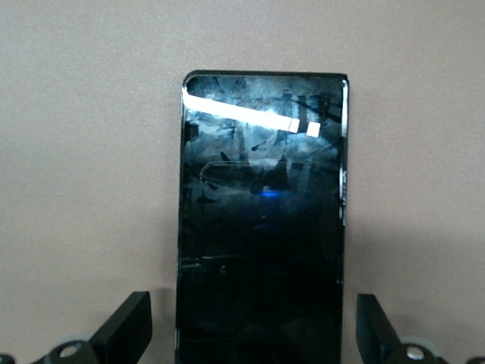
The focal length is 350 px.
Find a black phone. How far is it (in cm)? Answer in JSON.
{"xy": [262, 191], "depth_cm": 14.9}
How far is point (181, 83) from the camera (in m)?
0.16
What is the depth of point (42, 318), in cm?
16.0
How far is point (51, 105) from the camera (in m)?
0.16
